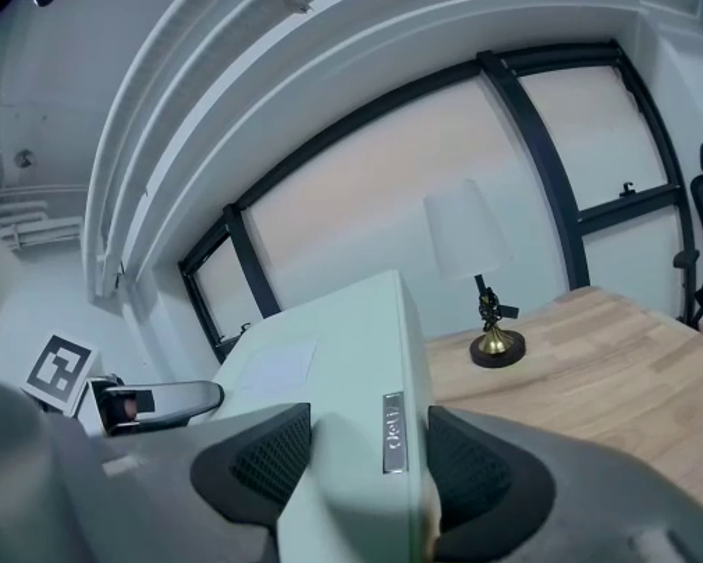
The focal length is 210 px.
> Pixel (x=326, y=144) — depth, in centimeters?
97.3
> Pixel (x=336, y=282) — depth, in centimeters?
110.9
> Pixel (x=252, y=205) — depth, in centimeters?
125.5
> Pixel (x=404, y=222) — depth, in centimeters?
91.4
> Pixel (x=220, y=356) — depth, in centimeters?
167.9
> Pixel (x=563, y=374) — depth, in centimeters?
23.3
